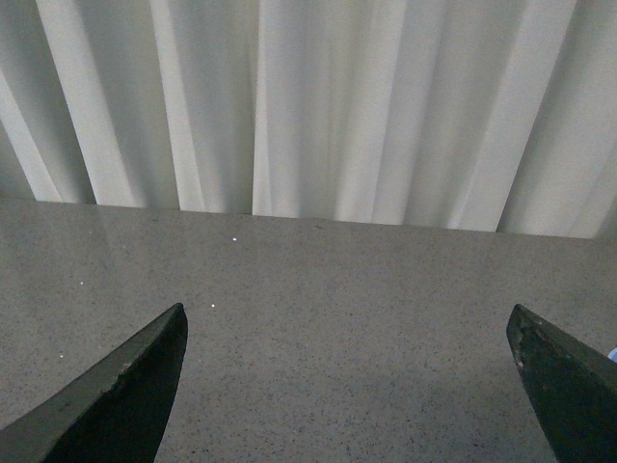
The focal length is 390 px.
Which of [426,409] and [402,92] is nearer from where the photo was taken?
[426,409]

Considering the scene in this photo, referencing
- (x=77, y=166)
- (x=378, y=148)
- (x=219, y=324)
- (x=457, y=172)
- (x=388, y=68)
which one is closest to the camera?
(x=219, y=324)

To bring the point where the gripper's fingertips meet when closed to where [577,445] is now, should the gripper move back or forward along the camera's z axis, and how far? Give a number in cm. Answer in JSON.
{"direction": "back", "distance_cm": 2.4}

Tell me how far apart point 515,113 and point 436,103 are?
0.112 meters

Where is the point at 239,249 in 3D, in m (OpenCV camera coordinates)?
(-0.108, 0.019, 0.607)

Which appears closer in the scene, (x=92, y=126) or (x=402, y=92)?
(x=402, y=92)

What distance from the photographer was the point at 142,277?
21.04 inches

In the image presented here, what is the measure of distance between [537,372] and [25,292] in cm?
59.2

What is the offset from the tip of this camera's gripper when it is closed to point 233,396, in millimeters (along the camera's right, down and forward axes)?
(-83, 137, 279)

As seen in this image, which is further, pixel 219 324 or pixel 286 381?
pixel 219 324

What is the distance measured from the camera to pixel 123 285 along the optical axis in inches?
20.42

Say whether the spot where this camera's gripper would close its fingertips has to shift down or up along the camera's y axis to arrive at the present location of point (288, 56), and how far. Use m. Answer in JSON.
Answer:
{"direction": "up", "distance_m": 0.272}

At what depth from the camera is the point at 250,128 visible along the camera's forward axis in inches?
24.89

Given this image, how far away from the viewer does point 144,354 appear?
77 mm

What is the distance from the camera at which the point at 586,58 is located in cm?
51.5

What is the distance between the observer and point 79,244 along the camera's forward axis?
23.66 inches

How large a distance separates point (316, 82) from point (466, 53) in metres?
0.214

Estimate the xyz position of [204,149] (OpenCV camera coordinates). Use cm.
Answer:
(-16.7, -14.2, 62.1)

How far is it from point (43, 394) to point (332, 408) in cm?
28.4

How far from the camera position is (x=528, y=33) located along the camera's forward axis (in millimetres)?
490

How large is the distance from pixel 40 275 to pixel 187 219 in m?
0.233

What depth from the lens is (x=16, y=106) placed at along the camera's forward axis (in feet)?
1.953

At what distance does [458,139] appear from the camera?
1.998ft

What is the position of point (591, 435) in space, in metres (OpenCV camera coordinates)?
(0.055, 0.038, 0.074)

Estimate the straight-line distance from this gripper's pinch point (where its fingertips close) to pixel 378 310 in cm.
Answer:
40.9

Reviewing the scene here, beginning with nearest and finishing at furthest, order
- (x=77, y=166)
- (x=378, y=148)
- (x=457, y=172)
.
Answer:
(x=378, y=148)
(x=457, y=172)
(x=77, y=166)

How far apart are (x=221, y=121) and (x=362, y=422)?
48.2 centimetres
